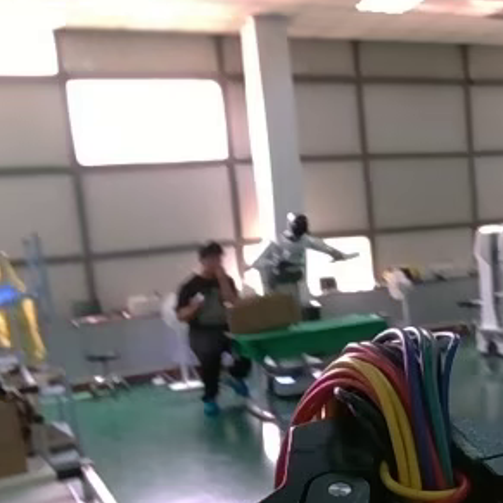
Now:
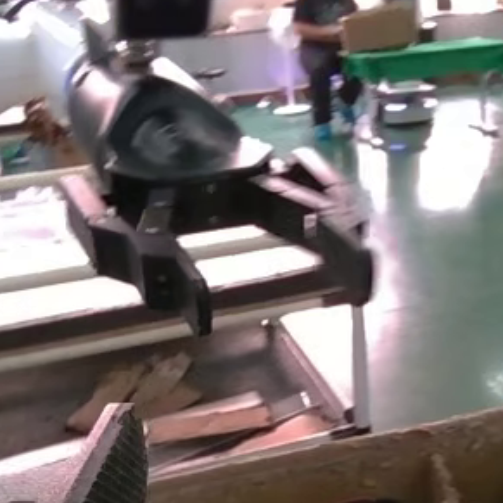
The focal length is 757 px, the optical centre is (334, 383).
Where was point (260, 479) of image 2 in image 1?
out of view
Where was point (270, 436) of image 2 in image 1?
out of view
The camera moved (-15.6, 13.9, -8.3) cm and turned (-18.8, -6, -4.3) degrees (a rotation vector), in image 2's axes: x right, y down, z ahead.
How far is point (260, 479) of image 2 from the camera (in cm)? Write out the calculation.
Match in image 1: out of view, so can't triangulate
Depth by eye: about 51.9 cm
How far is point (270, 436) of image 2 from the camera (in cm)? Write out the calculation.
Match in image 1: out of view, so can't triangulate
Depth by eye: about 150.5 cm
